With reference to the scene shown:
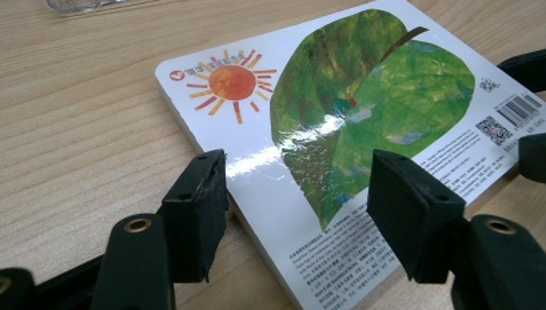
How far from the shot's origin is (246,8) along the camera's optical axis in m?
0.192

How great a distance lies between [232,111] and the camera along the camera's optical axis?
0.120 m

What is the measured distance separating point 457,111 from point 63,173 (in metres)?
0.184

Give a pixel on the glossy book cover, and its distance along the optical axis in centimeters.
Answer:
[361,108], 13.3 centimeters

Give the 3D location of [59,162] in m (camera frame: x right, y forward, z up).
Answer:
(-0.085, 0.114, -0.003)

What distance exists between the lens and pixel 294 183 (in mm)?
101

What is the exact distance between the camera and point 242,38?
6.90 inches

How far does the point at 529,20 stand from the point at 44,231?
1.216 feet

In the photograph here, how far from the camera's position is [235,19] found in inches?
7.27

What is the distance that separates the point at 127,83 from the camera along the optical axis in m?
0.141

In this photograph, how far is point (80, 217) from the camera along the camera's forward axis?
10.4 centimetres

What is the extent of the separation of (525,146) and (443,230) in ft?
0.319

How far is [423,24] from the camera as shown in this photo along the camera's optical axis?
0.187 meters

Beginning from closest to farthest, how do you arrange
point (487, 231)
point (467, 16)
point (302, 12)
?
point (487, 231) → point (302, 12) → point (467, 16)

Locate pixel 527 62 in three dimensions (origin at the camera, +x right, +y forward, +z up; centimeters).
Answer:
(14.9, 17.0, 5.4)

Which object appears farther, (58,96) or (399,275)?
(58,96)

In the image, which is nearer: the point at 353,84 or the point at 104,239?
the point at 104,239

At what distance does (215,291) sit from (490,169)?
0.131 metres
